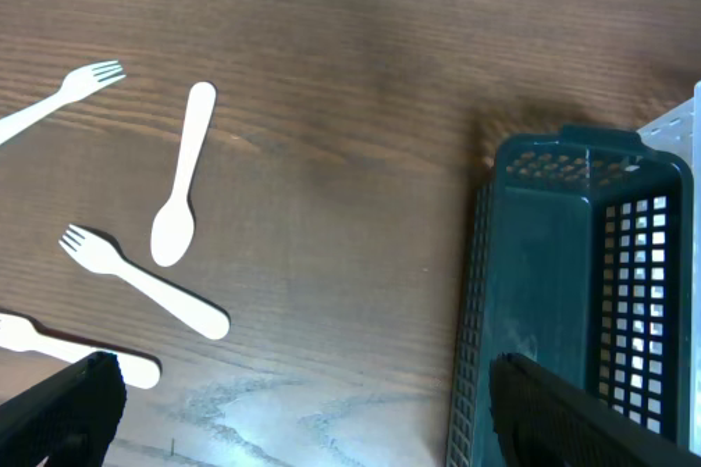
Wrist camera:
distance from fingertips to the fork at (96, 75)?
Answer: 38.5 centimeters
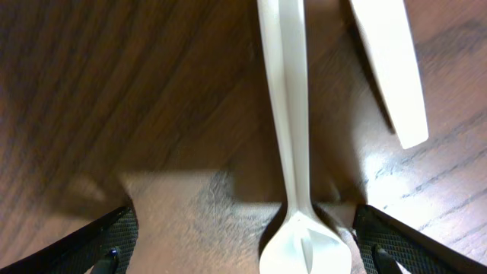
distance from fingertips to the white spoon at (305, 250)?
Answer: 2.8 centimeters
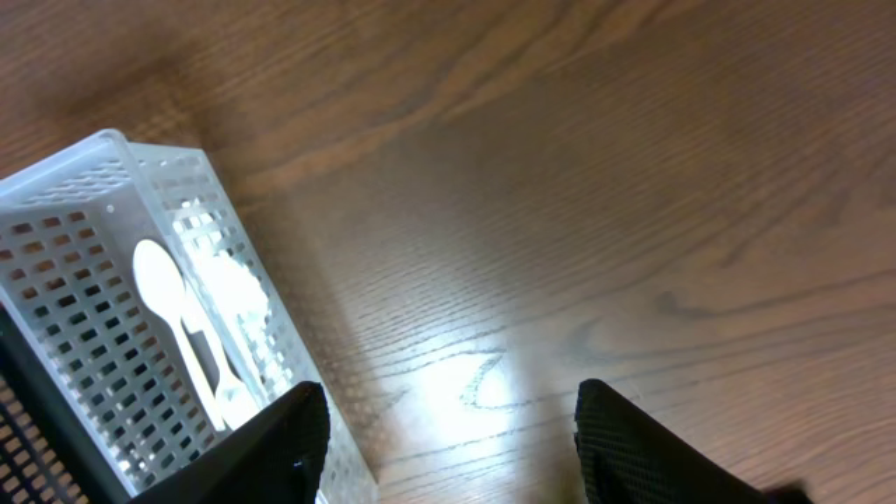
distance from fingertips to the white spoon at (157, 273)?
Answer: 34.3 centimeters
